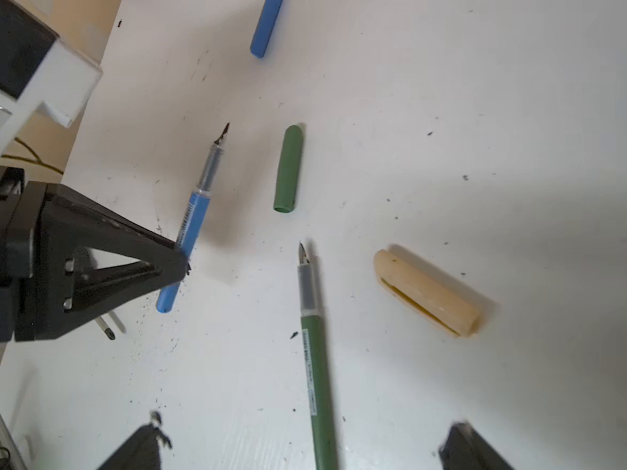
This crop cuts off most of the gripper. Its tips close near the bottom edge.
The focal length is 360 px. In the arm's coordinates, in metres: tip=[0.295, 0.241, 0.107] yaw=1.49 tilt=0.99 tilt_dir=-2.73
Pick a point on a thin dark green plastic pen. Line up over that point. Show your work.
Thin dark green plastic pen: at (314, 337)
Spot straight below the gripper: (422, 417)
Error right in the image ≈ -0.055 m
Error up in the image ≈ 0.038 m
Image right, in the arm's axes = (cos(yaw), sin(yaw)) = (cos(1.49), sin(1.49)) = (0.081, 0.997)
Image up, in the arm's axes = (-sin(yaw), cos(yaw)) = (-0.997, 0.081)
Move = error right × image right + error up × image up = -0.055 × (0.081, 0.997) + 0.038 × (-0.997, 0.081) = (-0.042, -0.052) m
New position = tip + move = (0.295, 0.241) + (-0.042, -0.052) = (0.253, 0.189) m
Distance to move = √((-0.042)² + (-0.052)²) = 0.067 m
Lined up before moving (within 0.02 m)? 0.067 ≥ 0.02, so no
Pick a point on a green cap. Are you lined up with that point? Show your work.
Green cap: at (288, 165)
Spot straight below the gripper: (422, 417)
Error right in the image ≈ -0.070 m
Error up in the image ≈ 0.148 m
Image right, in the arm's axes = (cos(yaw), sin(yaw)) = (cos(1.49), sin(1.49)) = (0.081, 0.997)
Image up, in the arm's axes = (-sin(yaw), cos(yaw)) = (-0.997, 0.081)
Move = error right × image right + error up × image up = -0.070 × (0.081, 0.997) + 0.148 × (-0.997, 0.081) = (-0.153, -0.058) m
New position = tip + move = (0.295, 0.241) + (-0.153, -0.058) = (0.142, 0.183) m
Distance to move = √((-0.153)² + (-0.058)²) = 0.164 m
Lined up (within 0.02 m)? 0.164 ≥ 0.02, so no
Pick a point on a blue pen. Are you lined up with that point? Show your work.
Blue pen: at (203, 192)
Spot straight below the gripper: (422, 417)
Error right in the image ≈ -0.103 m
Error up in the image ≈ 0.118 m
Image right, in the arm's axes = (cos(yaw), sin(yaw)) = (cos(1.49), sin(1.49)) = (0.081, 0.997)
Image up, in the arm's axes = (-sin(yaw), cos(yaw)) = (-0.997, 0.081)
Move = error right × image right + error up × image up = -0.103 × (0.081, 0.997) + 0.118 × (-0.997, 0.081) = (-0.126, -0.093) m
New position = tip + move = (0.295, 0.241) + (-0.126, -0.093) = (0.169, 0.148) m
Distance to move = √((-0.126)² + (-0.093)²) = 0.157 m
Lined up (within 0.02 m)? 0.157 ≥ 0.02, so no
